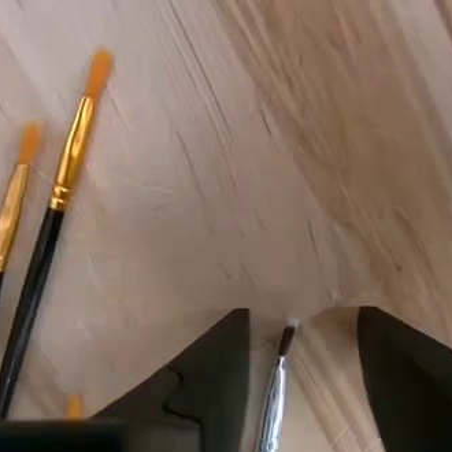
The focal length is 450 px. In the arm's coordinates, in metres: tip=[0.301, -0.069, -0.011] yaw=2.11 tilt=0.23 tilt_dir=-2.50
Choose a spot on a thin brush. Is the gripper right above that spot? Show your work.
Thin brush: pixel (273, 412)
Going straight down, the gripper lands at: (310, 314)
Offset right in the image ≈ -0.009 m
Offset up in the image ≈ -0.027 m
Image right, in the arm's axes = (cos(yaw), sin(yaw)) = (cos(2.11), sin(2.11)) = (-0.513, 0.858)
Image up, in the arm's axes = (-sin(yaw), cos(yaw)) = (-0.858, -0.513)
Move = offset right * image right + offset up * image up = -0.009 * (-0.513, 0.858) + (-0.027) * (-0.858, -0.513) = (0.028, 0.006) m
New position = tip + move = (0.301, -0.069) + (0.028, 0.006) = (0.329, -0.063) m
Length of the move = sqrt(0.028^2 + 0.006^2) = 0.029 m
Lined up (within 0.02 m)? 0.029 >= 0.02, so no
